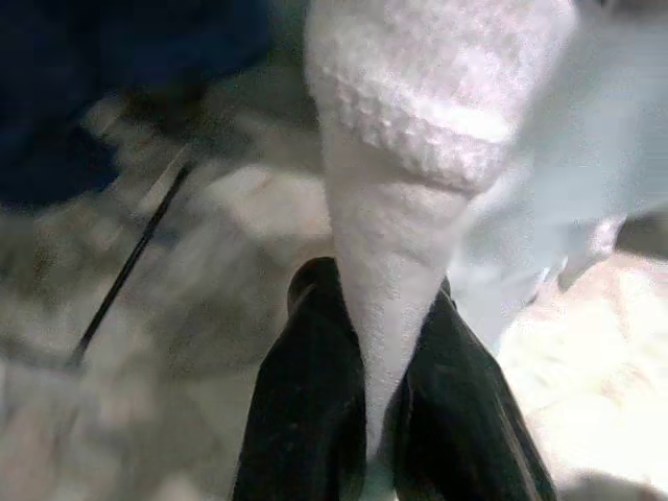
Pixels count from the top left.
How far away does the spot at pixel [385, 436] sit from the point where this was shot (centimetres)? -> 6.1 cm.
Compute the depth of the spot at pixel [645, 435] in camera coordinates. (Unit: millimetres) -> 583 mm.
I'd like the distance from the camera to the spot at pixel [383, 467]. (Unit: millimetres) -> 63 mm.
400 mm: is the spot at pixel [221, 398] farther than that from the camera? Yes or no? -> Yes.
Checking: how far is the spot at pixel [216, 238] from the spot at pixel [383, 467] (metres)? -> 0.836 m.
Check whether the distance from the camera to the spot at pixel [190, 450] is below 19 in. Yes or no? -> No.
